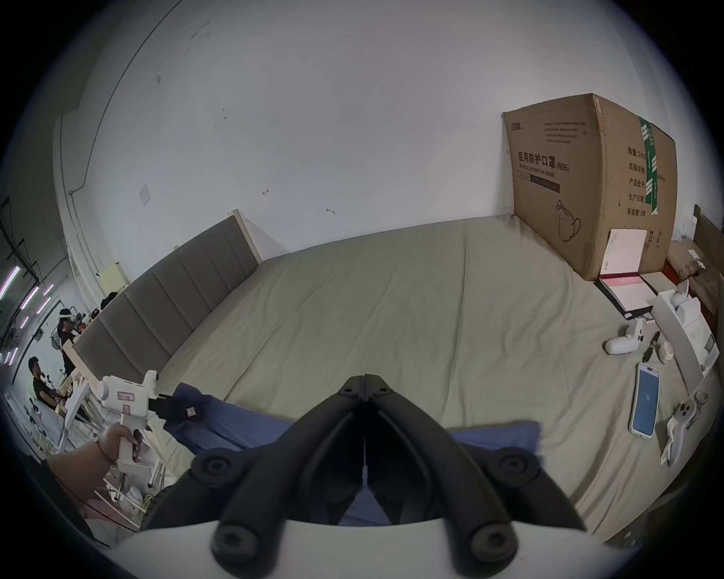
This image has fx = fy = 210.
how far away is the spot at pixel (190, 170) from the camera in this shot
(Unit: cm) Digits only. 100.2
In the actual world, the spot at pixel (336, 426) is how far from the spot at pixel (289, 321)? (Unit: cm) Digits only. 58.7
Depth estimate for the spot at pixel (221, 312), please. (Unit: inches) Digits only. 33.1
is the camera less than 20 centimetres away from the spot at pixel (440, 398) no
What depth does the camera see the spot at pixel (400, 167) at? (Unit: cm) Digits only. 86.4
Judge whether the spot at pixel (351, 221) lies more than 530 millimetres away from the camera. yes
